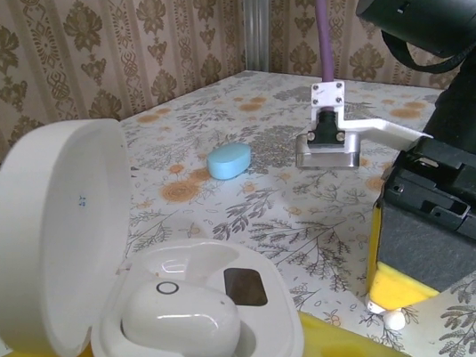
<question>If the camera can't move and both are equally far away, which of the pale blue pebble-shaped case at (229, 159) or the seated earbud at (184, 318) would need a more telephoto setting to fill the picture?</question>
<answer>the seated earbud</answer>
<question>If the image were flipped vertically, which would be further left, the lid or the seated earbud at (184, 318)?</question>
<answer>the lid</answer>
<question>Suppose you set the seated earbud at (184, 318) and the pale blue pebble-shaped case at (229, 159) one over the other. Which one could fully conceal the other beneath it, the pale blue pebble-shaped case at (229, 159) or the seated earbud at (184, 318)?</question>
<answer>the pale blue pebble-shaped case</answer>
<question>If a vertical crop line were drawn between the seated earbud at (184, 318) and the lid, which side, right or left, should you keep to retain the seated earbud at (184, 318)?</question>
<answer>right</answer>
